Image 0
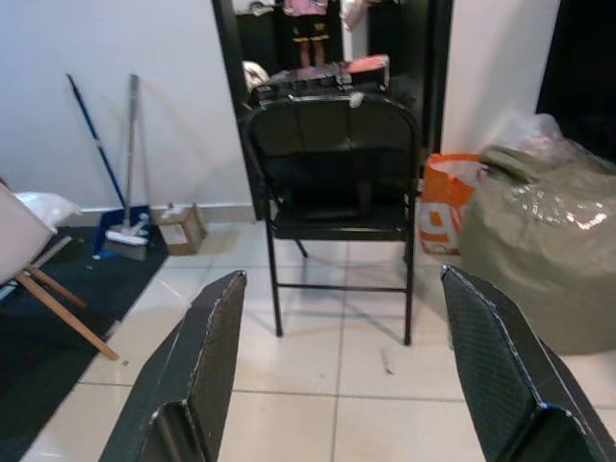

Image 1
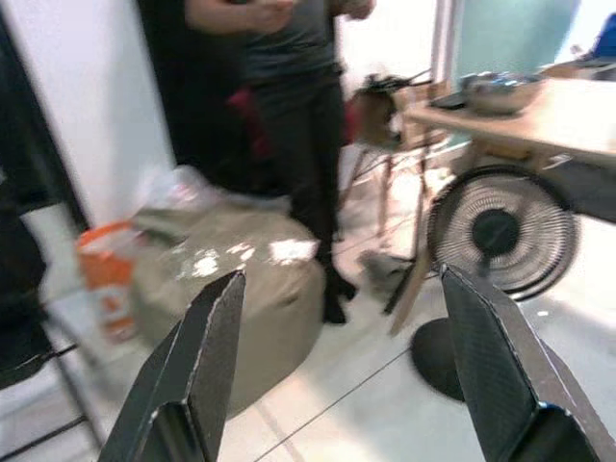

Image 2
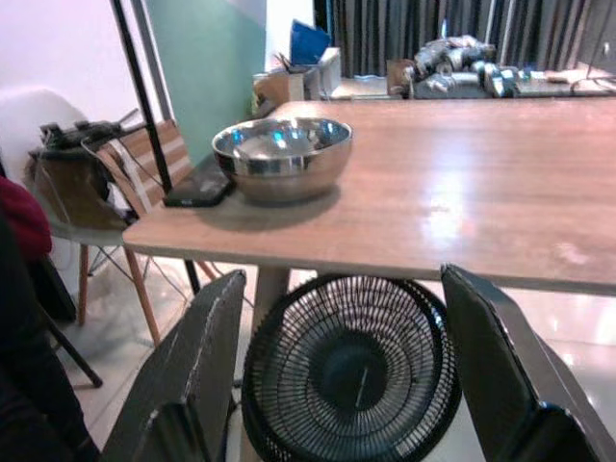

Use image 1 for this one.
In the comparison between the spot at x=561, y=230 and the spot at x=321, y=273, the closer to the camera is the spot at x=561, y=230.
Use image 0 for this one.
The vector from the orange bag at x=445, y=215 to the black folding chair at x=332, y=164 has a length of 0.509 m.
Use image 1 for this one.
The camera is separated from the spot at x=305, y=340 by 1.066 m.
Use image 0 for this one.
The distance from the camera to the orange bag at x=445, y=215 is 1.268 m.
